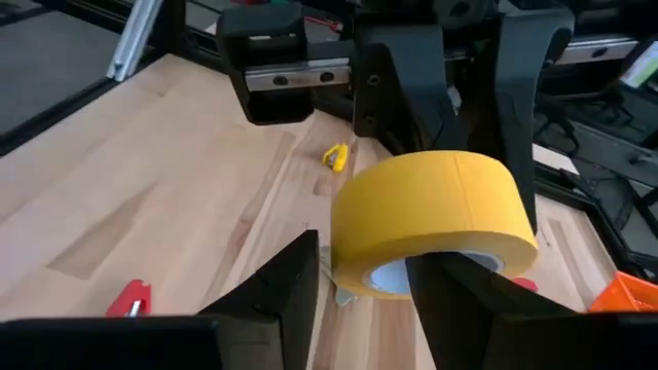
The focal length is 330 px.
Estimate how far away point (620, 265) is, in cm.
47.1
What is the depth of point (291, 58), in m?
0.139
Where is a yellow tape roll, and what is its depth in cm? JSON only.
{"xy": [433, 201], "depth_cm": 8.4}
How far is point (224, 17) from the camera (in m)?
0.125
